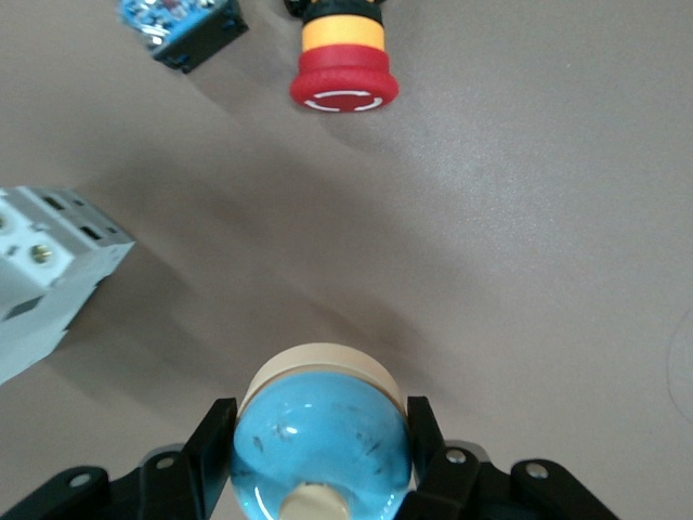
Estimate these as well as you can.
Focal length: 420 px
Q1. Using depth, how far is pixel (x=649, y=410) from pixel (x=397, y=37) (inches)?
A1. My estimate is 7.7 in.

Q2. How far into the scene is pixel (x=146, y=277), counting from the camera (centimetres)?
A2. The camera is 18.5 cm from pixel (x=146, y=277).

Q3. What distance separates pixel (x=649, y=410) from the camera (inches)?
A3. Roughly 7.4 in from the viewpoint.

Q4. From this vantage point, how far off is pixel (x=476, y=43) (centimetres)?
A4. The depth is 16.0 cm.

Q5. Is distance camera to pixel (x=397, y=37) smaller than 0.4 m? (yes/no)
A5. yes

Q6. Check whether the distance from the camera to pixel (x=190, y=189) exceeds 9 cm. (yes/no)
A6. yes

